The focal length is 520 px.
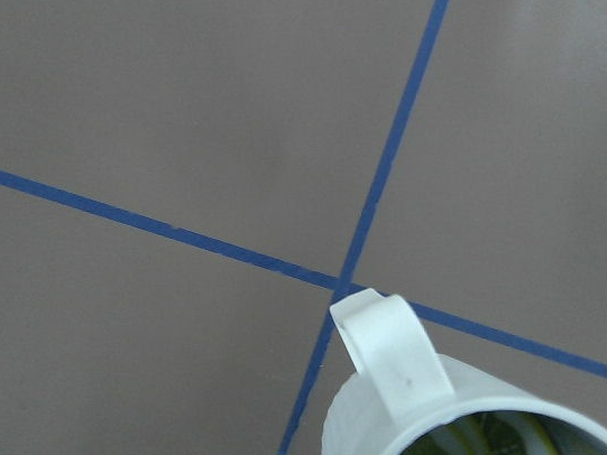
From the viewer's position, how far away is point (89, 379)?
0.386 metres

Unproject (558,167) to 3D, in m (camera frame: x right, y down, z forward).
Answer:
(0.194, -0.046, 0.399)

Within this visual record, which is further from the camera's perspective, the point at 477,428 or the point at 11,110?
the point at 11,110

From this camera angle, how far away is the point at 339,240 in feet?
1.285

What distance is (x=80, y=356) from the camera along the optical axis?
0.384 metres

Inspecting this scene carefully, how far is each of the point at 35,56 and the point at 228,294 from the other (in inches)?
8.59

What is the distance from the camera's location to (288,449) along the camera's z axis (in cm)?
40.1

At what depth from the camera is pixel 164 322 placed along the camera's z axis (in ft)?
1.271

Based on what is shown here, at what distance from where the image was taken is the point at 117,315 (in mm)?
385

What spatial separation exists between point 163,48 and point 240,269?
0.554ft

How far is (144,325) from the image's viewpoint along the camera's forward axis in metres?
0.386

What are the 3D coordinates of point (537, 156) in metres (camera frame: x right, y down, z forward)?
(0.178, -0.054, 0.397)

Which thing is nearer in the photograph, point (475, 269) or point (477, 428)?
point (477, 428)

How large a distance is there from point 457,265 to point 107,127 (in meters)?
0.278

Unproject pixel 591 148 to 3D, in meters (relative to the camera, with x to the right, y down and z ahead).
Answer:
(0.220, -0.060, 0.399)

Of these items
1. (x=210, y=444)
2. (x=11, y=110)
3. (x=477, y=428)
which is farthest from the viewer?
(x=210, y=444)

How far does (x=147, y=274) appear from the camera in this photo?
38.4cm

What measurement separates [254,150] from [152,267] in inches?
4.50

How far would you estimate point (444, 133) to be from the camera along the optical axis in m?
0.392

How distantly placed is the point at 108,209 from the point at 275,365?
0.170 metres

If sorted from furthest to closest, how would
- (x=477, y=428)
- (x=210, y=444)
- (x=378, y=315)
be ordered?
1. (x=210, y=444)
2. (x=477, y=428)
3. (x=378, y=315)

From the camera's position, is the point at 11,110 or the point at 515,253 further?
the point at 515,253

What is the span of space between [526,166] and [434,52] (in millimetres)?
111
